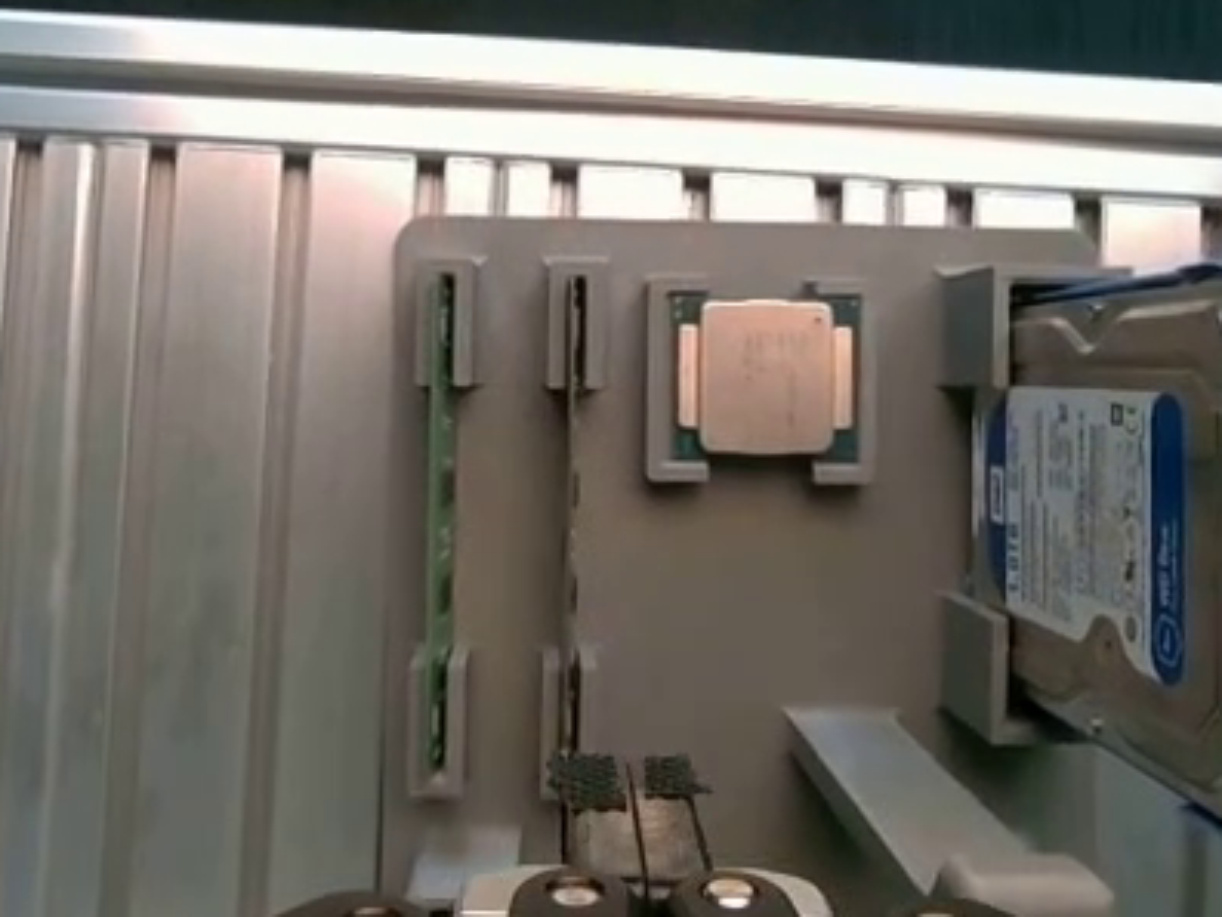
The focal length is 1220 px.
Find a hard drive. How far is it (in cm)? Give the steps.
Position in the image: (1183, 560)
Opposite edges: (1188, 282), (1193, 801)
Size in pixels = √((1193 - 1188)² + (801 - 282)²) = 519 px
Physical size ≈ 10.1 cm
Distance from the camera = focal length × physical size / size in pixels = 1220 × 10.1 / 519 = 23.7 cm
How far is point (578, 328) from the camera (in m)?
0.334
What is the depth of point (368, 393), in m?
0.359
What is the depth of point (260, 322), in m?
0.361
